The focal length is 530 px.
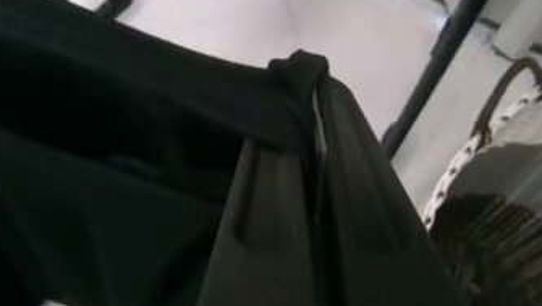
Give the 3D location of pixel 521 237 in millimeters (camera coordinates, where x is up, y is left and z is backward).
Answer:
(-146, -439, -945)

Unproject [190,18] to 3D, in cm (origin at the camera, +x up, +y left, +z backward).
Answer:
(32.2, 19.4, -122.6)

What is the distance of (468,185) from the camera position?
875mm

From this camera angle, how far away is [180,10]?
1235mm

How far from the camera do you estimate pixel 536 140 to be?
786 millimetres

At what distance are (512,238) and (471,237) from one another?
0.067 metres

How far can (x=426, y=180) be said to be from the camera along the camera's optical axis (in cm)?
108.7

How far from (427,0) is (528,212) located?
2.103 feet

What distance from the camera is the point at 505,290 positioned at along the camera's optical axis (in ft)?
3.177

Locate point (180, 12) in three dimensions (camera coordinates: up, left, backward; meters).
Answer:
(0.339, 0.219, -1.232)

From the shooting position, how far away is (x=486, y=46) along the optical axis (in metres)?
1.280

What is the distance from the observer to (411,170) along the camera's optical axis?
1.094 m

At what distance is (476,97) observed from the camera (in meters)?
1.207

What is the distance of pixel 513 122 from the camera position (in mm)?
708
